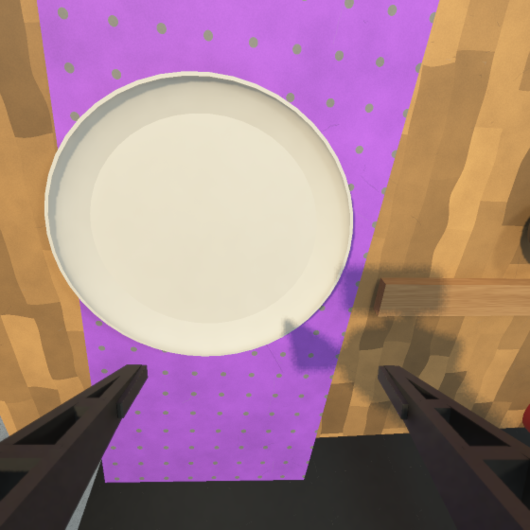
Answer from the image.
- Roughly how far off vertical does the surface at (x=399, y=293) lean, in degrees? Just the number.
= 90
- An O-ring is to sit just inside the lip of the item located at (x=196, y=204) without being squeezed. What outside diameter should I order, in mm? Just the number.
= 210
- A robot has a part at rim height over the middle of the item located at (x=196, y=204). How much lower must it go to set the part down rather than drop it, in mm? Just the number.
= 15
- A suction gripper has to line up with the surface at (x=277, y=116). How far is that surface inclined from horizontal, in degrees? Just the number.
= 30
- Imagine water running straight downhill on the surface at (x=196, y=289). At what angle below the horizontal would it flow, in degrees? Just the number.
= 0
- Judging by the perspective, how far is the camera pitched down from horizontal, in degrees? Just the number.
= 62
